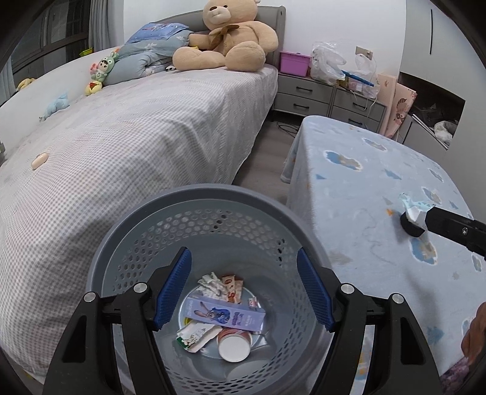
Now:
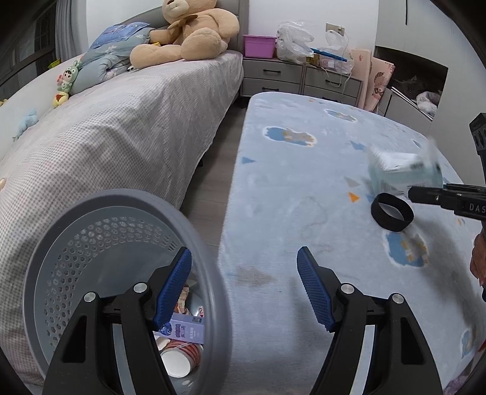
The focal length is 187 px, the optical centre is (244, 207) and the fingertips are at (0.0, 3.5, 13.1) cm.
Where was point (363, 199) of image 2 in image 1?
[395, 214]
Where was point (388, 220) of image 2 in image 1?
[411, 229]
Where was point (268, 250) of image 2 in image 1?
[346, 241]
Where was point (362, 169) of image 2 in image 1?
[394, 192]
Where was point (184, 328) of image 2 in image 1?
[242, 316]
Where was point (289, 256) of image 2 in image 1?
[358, 246]
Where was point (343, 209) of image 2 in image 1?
[384, 219]
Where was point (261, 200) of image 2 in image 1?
[336, 208]
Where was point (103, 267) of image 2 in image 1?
[166, 259]
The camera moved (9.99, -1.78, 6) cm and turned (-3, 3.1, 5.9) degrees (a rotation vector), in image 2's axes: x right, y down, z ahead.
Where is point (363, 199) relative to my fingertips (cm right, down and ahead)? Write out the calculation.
In image 1: (395, 214)
Lens distortion: too large to triangulate
Depth by eye: about 19.9 cm
Right of the camera: about 14.9 cm
Down from the camera: about -1.0 cm
Offset = (right, down, depth) - fingertips = (14.9, -1.0, 19.9) - (0.0, 3.5, 13.1) = (14.9, -4.5, 6.8) cm
Would closing now pinch that exact spot? no
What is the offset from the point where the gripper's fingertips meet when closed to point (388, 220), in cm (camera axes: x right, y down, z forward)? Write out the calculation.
In image 1: (411, 229)
Lens distortion: large, but it mostly cancels out here
Without the rotation = (411, 229) rotated by (3, -3.1, -5.9) degrees = (394, 202)
Parallax in y = 202 - 220 = -18 px
Pixels from centre = 202 - 207 = -5 px
Depth = (focal length * move down - pixels from centre * move ahead) / parallax = (187 * (-1.78) - (-5) * 6) / (-18) = (-332.86 - (-30)) / (-18) = -302.86 / (-18) = 16.8 cm
Right of the camera: about 16.5 cm
Down from the camera: about 1.5 cm
Offset = (right, down, depth) - fingertips = (16.5, 1.5, 16.8) - (0.0, 3.5, 13.1) = (16.5, -2.0, 3.7) cm
Would closing now pinch that exact spot? no
